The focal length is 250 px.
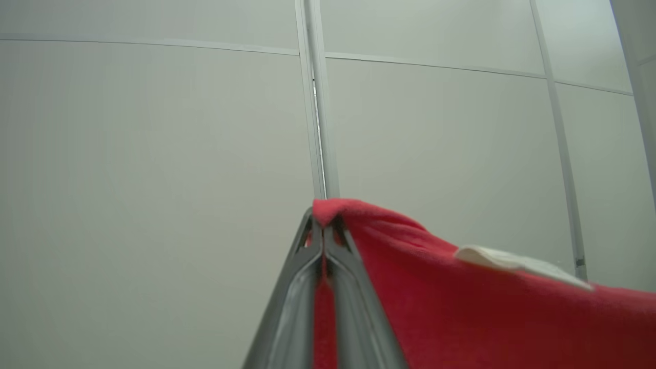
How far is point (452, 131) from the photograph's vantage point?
34.10 inches

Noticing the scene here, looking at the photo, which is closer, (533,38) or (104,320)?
(104,320)

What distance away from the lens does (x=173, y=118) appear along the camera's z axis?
22.99 inches

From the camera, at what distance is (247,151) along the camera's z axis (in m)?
0.64

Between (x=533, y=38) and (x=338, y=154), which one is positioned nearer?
(x=338, y=154)

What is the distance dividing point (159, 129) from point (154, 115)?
36 mm

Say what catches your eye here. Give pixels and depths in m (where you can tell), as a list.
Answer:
- garment (461, 308)
- pale panelled wall (154, 154): 0.567 m

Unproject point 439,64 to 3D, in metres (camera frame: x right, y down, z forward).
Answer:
(0.380, -0.455, 0.863)

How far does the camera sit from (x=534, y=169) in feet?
3.27

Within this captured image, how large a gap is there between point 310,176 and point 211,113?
294 mm

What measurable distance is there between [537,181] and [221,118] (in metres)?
1.19

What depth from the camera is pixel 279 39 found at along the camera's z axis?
0.68m

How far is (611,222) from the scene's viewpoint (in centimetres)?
93.9

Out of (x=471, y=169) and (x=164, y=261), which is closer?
(x=164, y=261)

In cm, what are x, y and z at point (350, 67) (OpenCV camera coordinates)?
(6.0, -38.1, 74.7)

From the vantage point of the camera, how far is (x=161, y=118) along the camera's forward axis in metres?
0.57

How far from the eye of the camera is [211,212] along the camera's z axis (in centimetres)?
60.4

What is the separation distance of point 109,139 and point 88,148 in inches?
1.87
